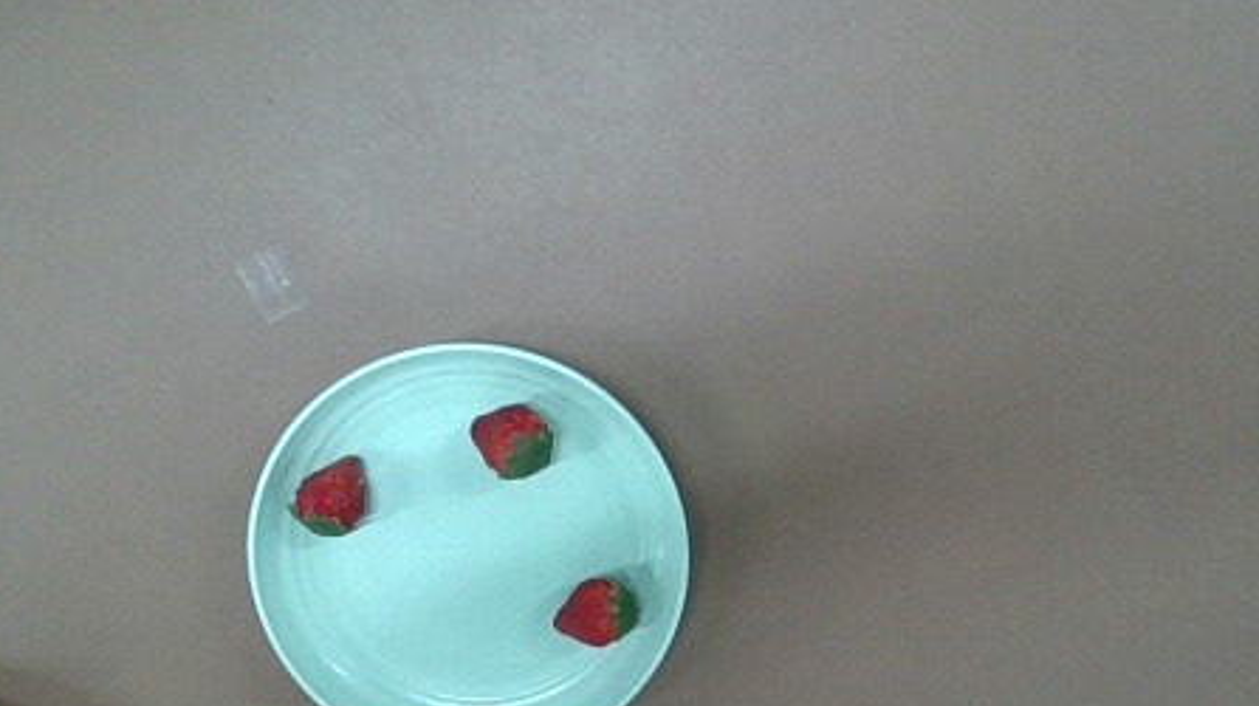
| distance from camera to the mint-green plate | 0.517 m |
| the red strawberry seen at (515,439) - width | 0.030 m |
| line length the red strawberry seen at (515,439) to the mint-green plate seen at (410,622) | 0.108 m |
